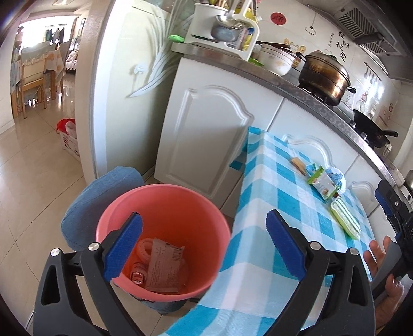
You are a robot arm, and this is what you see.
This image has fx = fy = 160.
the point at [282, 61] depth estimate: 0.389 meters.
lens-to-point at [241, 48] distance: 0.407 meters.
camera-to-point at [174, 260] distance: 0.319 meters.
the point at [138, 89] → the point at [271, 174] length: 0.530 meters.
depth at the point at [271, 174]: 0.302 meters.
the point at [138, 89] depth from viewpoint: 0.505 meters.
